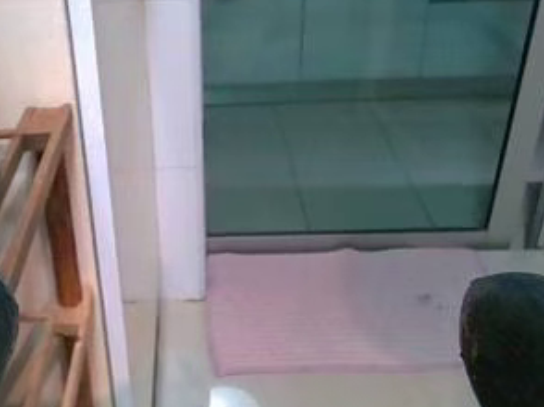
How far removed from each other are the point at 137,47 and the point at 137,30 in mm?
22

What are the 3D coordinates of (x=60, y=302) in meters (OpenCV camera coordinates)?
(-0.189, 0.089, 0.642)

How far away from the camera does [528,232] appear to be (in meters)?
1.467

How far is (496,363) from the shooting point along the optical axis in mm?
97

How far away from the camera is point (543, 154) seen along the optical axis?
1412mm

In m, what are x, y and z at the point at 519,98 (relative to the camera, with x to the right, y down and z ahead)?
(0.408, -0.173, 1.321)

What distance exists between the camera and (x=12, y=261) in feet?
1.313

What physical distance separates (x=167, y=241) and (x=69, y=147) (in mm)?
650

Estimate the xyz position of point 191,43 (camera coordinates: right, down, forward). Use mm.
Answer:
(-118, -228, 1076)

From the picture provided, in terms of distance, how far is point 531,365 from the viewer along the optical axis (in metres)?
0.088

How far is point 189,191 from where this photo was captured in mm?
1190

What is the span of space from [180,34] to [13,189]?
61.2cm

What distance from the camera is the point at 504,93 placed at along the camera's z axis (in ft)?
4.369

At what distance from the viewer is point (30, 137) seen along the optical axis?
1.718 ft

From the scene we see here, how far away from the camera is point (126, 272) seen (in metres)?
0.733
